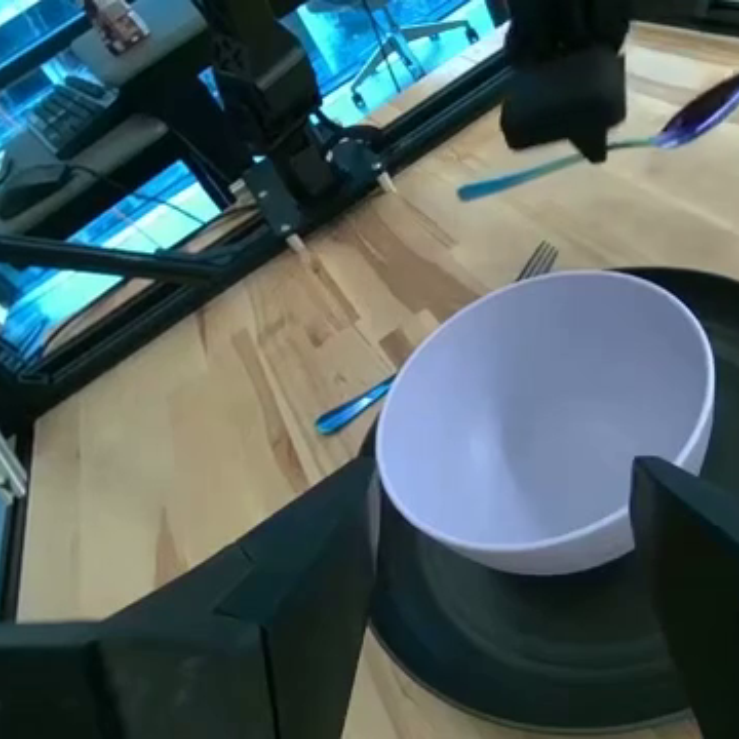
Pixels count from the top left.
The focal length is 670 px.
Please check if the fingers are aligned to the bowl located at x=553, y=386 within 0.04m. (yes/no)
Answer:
No
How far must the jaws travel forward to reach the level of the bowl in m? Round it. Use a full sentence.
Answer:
The gripper's remaining advance to be level with the bowl is 0.24m.
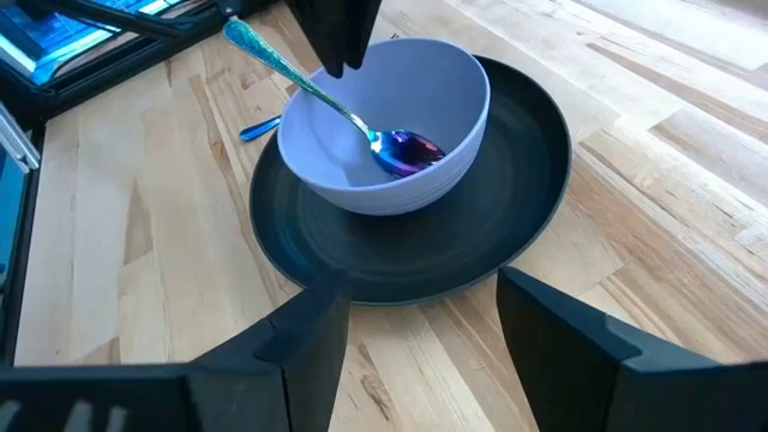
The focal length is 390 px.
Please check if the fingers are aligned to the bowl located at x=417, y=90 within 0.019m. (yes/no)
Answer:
No
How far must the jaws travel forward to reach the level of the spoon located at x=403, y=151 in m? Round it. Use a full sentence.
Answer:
The gripper's remaining advance to be level with the spoon located at x=403, y=151 is 0.22m.
